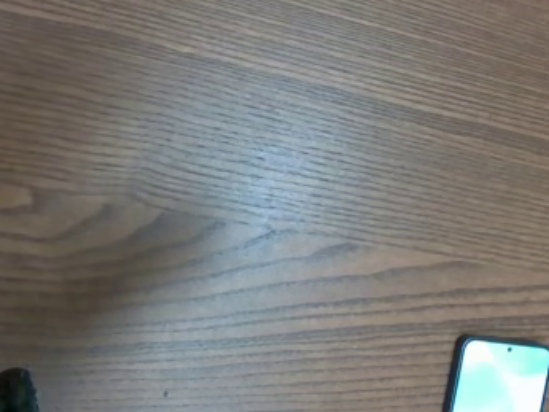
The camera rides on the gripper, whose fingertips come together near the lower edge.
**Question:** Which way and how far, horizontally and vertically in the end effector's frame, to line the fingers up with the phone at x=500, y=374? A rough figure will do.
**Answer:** Move 14cm to the right and 18cm down.

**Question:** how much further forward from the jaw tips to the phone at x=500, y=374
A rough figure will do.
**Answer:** That'd be 20cm.

